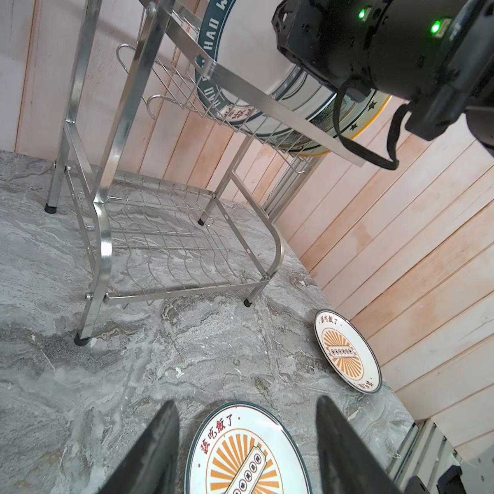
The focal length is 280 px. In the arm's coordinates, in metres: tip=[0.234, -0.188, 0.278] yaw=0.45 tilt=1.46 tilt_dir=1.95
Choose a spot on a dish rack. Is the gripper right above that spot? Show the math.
Dish rack: pixel (104, 248)
Going straight down, the gripper lands: below the picture
Gap right in the picture ~ -0.094 m
Gap up in the picture ~ 0.181 m
Picture right, in the arm's axes = (cos(yaw), sin(yaw)) = (cos(0.45), sin(0.45)) = (0.900, 0.435)
Picture up, in the arm's axes = (-sin(yaw), cos(yaw)) = (-0.435, 0.900)
Move = gap right * picture right + gap up * picture up = -0.094 * (0.900, 0.435) + 0.181 * (-0.435, 0.900) = (-0.163, 0.122) m
Goal = tip + move = (0.234, -0.188) + (-0.163, 0.122) = (0.071, -0.066) m
Length of the move = sqrt((-0.163)**2 + 0.122**2) = 0.204 m
Lined up (within 0.02 m)? 0.204 >= 0.02, so no
